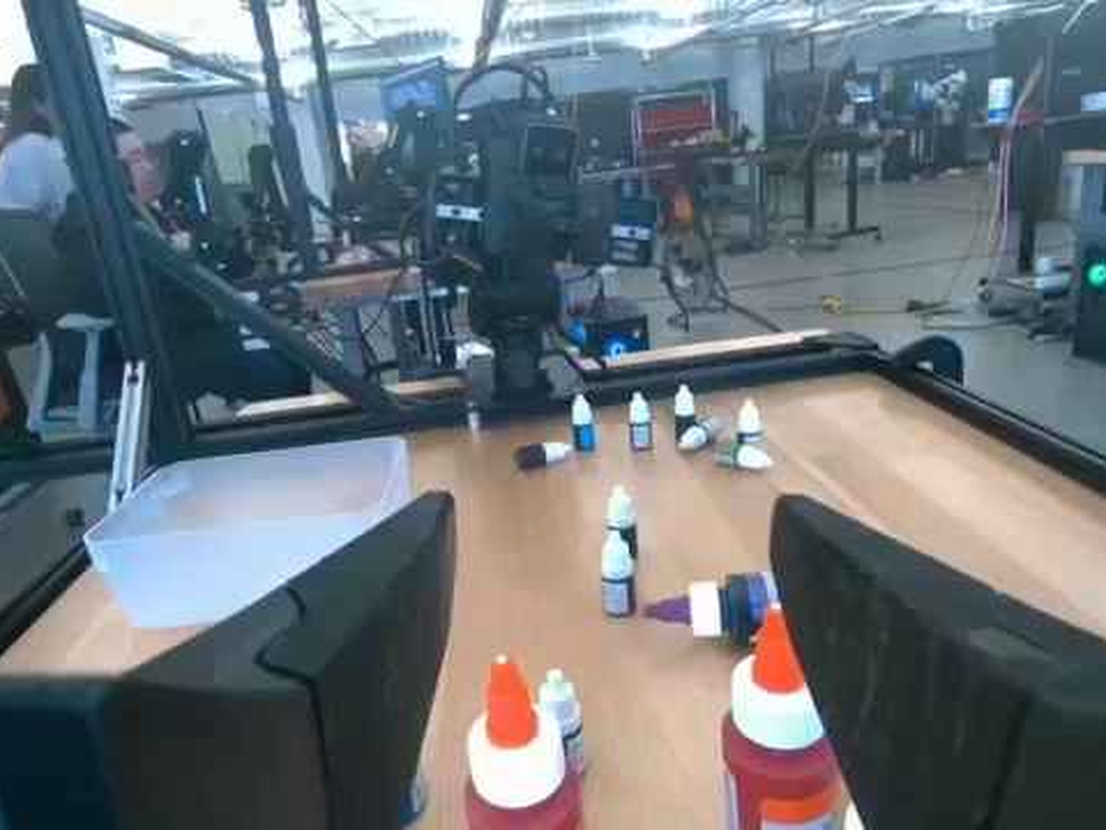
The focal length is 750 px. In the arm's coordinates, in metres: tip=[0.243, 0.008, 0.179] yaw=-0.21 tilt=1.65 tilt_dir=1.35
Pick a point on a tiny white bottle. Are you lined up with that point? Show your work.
Tiny white bottle: at (558, 692)
Spot straight below the gripper: below the image
Offset right in the image ~ -0.022 m
Offset up in the image ~ 0.162 m
Image right, in the arm's axes = (cos(yaw), sin(yaw)) = (cos(-0.21), sin(-0.21)) = (0.978, -0.208)
Image up, in the arm's axes = (-sin(yaw), cos(yaw)) = (0.208, 0.978)
Move = offset right * image right + offset up * image up = -0.022 * (0.978, -0.208) + 0.162 * (0.208, 0.978) = (0.012, 0.163) m
New position = tip + move = (0.243, 0.008) + (0.012, 0.163) = (0.255, 0.171) m
Length of the move = sqrt(0.012**2 + 0.163**2) = 0.163 m
Lined up (within 0.02 m)? 0.163 >= 0.02, so no
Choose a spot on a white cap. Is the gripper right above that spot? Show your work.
White cap: at (616, 549)
Spot straight below the gripper: below the image
Offset right in the image ~ 0.012 m
Offset up in the image ~ 0.278 m
Image right, in the arm's axes = (cos(yaw), sin(yaw)) = (cos(-0.21), sin(-0.21)) = (0.978, -0.208)
Image up, in the arm's axes = (-sin(yaw), cos(yaw)) = (0.208, 0.978)
Move = offset right * image right + offset up * image up = 0.012 * (0.978, -0.208) + 0.278 * (0.208, 0.978) = (0.070, 0.269) m
New position = tip + move = (0.243, 0.008) + (0.070, 0.269) = (0.313, 0.277) m
Length of the move = sqrt(0.070**2 + 0.269**2) = 0.278 m
Lined up (within 0.02 m)? 0.278 >= 0.02, so no
